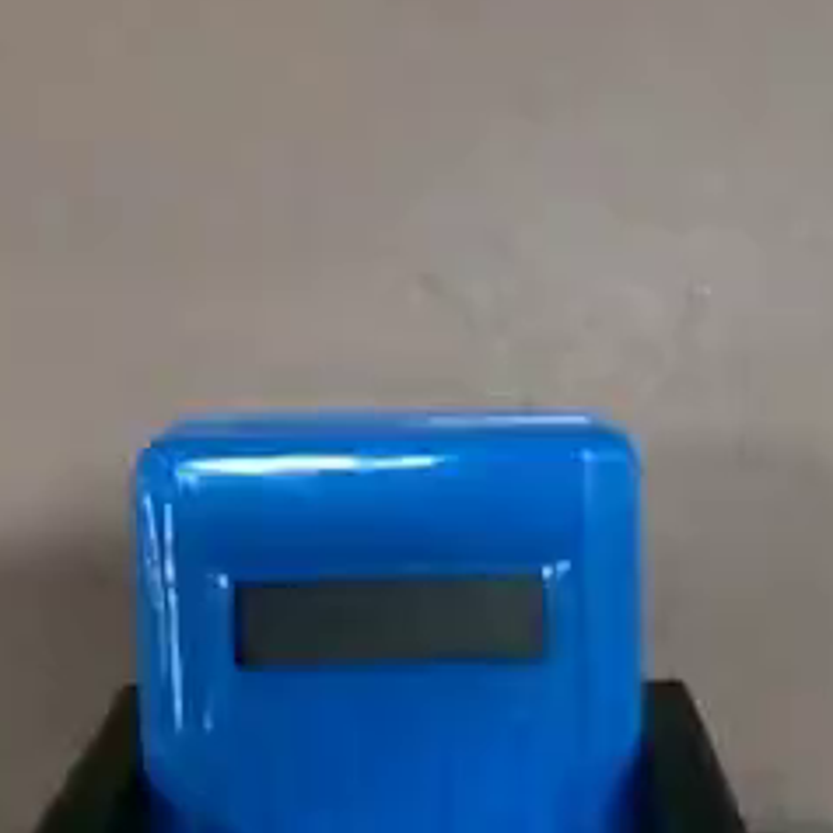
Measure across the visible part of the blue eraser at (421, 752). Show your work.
True size ≈ 4.8 cm
Edge pixels: (145, 752), (638, 752)
Size in pixels = 638 - 145 = 493 px
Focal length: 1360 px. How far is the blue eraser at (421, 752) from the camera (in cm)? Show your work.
Distance from the camera = focal length · true size / size in pixels = 1360 · 4.8 / 493 = 13.2 cm
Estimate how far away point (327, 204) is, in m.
0.194
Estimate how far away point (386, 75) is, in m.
0.197
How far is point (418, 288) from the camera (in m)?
0.193
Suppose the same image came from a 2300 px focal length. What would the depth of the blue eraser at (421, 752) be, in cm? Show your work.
Distance from the camera = focal length · true size / size in pixels = 2300 · 4.8 / 493 = 22.4 cm
